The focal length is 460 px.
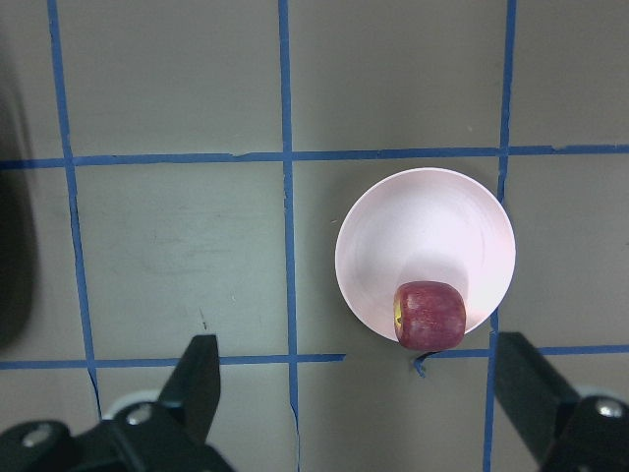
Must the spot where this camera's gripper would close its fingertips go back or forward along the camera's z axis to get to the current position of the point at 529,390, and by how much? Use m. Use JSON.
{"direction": "back", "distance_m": 0.040}

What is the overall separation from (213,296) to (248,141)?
17.9 cm

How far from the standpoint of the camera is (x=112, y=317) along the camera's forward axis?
52.7 cm

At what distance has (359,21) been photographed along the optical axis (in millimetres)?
477

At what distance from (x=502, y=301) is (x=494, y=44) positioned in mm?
283

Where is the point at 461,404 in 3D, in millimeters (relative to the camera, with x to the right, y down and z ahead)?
(168, 206, 555)

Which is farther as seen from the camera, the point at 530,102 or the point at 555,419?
the point at 530,102

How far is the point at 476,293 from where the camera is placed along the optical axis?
520mm

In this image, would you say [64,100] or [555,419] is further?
[64,100]

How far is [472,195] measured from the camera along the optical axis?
0.492 meters

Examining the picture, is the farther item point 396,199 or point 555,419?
point 396,199

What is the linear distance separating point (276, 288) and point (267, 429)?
0.581ft

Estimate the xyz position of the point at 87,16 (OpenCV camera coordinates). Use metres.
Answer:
(-0.241, -0.224, 0.471)

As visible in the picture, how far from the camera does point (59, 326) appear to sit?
0.528 meters

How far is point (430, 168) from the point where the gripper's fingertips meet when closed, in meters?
0.351

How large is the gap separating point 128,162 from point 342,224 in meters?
0.241

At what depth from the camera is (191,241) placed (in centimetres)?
51.3

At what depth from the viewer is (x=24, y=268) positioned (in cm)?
51.5

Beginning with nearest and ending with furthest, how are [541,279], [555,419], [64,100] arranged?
[555,419], [64,100], [541,279]

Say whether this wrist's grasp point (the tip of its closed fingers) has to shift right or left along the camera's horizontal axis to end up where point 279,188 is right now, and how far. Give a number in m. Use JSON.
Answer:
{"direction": "left", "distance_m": 0.059}

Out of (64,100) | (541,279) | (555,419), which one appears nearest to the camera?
(555,419)

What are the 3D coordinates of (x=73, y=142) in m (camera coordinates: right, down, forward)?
(-0.267, -0.099, 0.492)

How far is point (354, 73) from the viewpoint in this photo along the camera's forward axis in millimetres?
486

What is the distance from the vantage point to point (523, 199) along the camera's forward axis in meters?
0.513

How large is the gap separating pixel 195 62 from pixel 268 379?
0.364m

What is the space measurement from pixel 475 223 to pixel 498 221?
1.00 inches

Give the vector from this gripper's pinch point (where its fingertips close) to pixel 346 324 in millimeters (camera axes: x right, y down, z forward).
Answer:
(16, 67, 375)
